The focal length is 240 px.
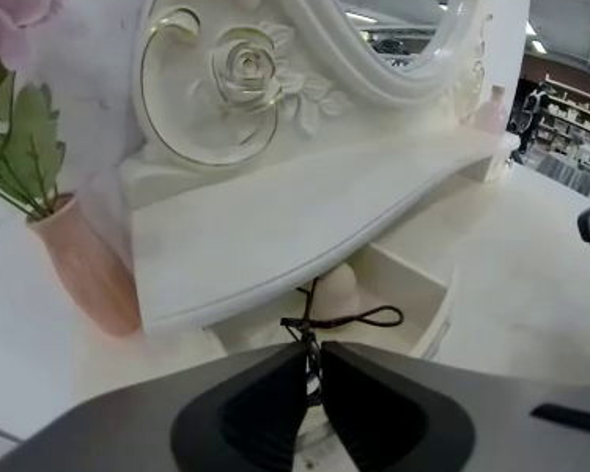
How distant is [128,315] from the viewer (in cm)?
19.7

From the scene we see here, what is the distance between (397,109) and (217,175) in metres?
0.269

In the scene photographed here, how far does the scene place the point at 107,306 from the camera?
0.592 ft

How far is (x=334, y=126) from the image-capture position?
10.34 inches

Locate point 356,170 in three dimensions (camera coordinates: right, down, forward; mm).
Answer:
(64, -68, 237)

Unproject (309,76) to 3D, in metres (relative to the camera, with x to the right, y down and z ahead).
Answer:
(0.013, -0.161, 0.211)

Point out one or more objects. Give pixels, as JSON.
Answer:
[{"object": "thin black looped cord", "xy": [345, 320]}, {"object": "small open drawer", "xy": [438, 301]}]

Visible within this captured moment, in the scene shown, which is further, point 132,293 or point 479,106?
point 479,106

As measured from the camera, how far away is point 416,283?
0.159 m

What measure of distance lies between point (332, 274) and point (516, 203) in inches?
17.55

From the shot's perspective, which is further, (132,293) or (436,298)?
(132,293)

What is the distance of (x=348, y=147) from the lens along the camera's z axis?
288mm

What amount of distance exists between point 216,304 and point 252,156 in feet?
0.490

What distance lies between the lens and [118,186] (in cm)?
16.9

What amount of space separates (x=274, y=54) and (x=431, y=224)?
0.956 feet

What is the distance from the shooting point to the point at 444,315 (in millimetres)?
123

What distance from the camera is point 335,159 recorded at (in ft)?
0.858

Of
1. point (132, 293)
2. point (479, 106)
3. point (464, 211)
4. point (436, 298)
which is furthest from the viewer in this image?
point (479, 106)
